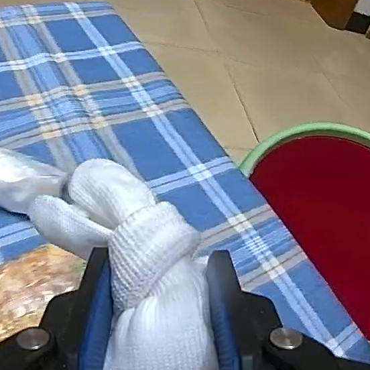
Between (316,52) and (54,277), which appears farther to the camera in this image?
(316,52)

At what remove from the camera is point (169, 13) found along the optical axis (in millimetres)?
1591

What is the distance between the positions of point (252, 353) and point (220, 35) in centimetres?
164.3

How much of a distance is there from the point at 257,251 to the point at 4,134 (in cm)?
18.7

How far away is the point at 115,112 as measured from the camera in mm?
308

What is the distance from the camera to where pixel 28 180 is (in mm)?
218

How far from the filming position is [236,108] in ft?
4.259

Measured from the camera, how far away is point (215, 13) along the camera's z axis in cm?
170.6

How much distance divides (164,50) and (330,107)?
0.662 meters

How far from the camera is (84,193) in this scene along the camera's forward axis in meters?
0.134

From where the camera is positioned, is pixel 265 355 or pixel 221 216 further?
pixel 221 216

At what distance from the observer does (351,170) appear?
1.446 ft

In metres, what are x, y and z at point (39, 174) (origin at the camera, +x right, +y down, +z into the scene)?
(-0.082, -0.005, 0.222)

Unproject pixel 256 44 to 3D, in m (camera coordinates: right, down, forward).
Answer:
(0.301, -0.580, 1.629)

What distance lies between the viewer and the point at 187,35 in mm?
1514

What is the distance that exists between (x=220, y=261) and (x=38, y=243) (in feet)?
0.473

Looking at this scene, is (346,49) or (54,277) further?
(346,49)
